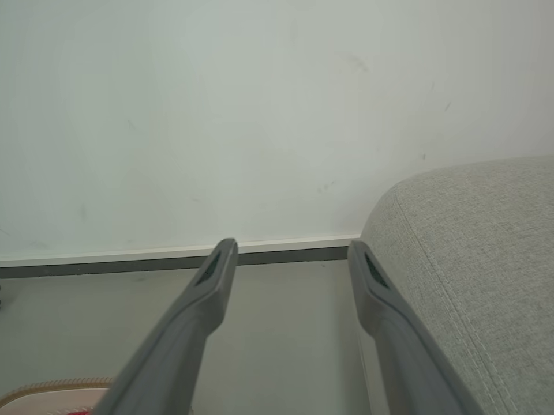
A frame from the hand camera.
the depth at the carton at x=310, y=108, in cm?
Carton not found
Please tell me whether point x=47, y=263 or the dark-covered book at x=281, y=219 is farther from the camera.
Can't see any dark-covered book
